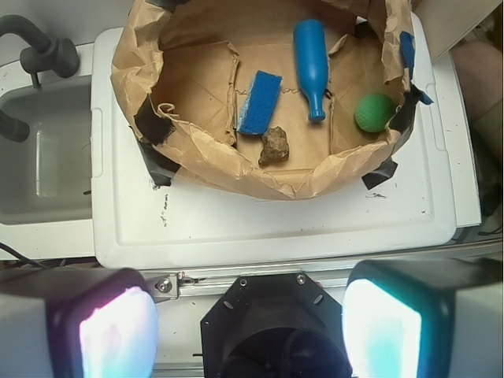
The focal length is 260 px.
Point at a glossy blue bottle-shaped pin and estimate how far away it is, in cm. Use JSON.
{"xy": [311, 63], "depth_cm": 26.5}
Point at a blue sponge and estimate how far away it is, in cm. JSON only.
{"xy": [259, 101], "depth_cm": 26.6}
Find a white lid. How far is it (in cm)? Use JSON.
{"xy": [275, 228], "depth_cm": 28.3}
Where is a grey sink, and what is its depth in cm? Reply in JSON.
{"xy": [39, 157], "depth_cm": 38.2}
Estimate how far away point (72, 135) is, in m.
0.381
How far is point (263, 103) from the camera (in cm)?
26.7
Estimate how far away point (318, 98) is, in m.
0.267
